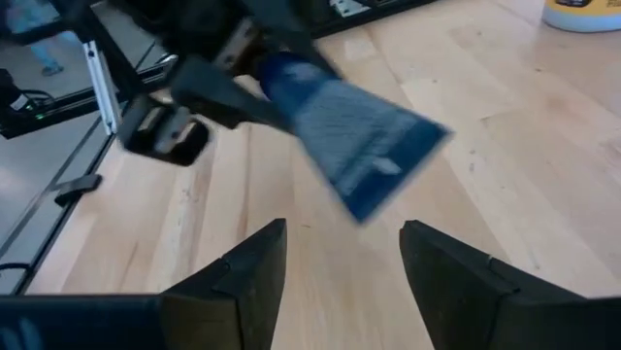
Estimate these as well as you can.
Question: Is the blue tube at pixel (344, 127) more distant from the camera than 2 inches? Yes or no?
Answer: yes

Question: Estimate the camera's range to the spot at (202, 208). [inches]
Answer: 12.5 inches

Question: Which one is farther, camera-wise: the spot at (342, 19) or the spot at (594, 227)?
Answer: the spot at (342, 19)

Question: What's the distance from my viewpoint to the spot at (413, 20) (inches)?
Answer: 19.1 inches

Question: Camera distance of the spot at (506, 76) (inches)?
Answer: 13.2 inches

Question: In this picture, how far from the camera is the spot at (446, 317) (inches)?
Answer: 3.1 inches

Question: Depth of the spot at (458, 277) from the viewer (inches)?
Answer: 2.8 inches

